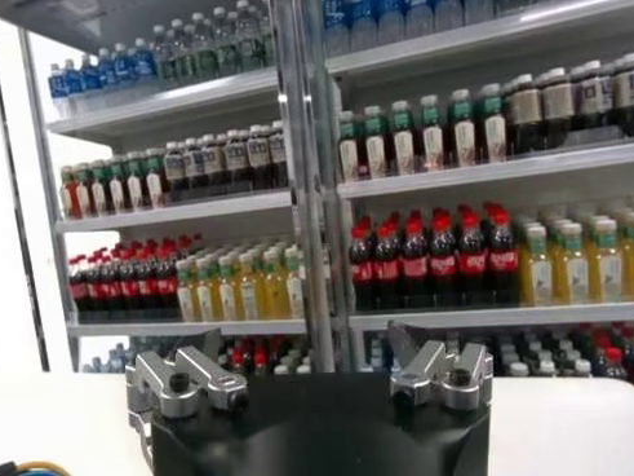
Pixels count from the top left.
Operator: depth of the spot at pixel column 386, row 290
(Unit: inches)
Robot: 45.5in.
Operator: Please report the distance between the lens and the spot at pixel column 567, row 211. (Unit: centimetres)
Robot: 122.5cm.
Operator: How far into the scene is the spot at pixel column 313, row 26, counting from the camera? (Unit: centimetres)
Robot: 109.6cm.
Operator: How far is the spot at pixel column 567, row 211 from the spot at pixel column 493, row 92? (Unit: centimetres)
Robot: 41.2cm.
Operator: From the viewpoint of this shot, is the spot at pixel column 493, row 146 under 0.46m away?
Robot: No.
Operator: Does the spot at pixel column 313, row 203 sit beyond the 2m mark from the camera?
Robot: No.
